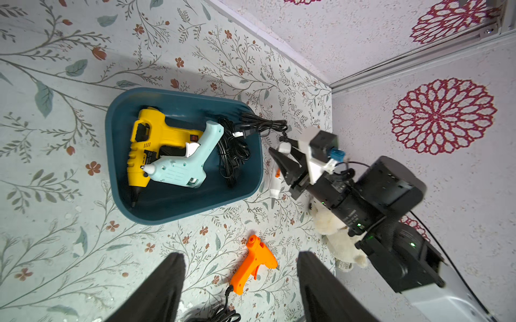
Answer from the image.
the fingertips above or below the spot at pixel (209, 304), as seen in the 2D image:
above
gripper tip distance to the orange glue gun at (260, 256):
33.6 centimetres
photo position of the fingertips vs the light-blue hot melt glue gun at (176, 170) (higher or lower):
lower
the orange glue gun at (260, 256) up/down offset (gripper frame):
26.8 centimetres down
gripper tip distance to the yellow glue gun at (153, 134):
21.8 centimetres
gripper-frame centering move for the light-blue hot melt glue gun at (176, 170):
9.6 centimetres to the left, 3.8 centimetres down
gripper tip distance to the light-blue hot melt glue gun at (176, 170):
18.6 centimetres
